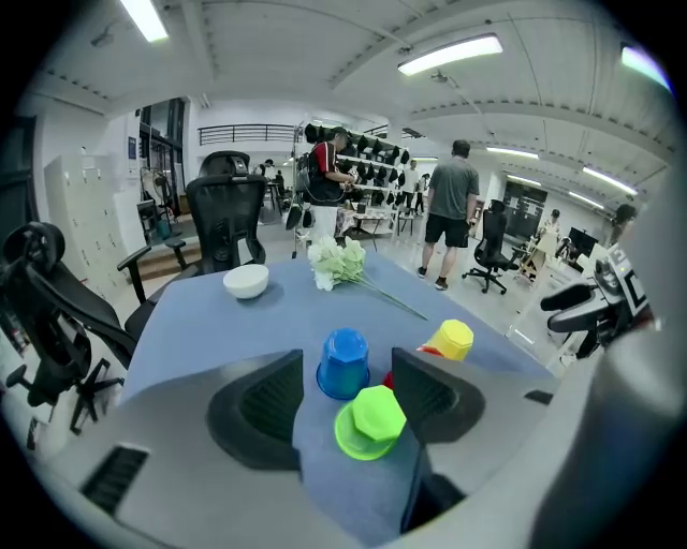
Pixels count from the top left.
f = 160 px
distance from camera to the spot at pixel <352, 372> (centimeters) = 16
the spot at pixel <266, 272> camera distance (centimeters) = 34
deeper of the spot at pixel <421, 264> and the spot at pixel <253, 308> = spot at pixel <421, 264>
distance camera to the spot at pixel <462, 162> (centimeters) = 122
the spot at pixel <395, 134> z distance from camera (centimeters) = 280
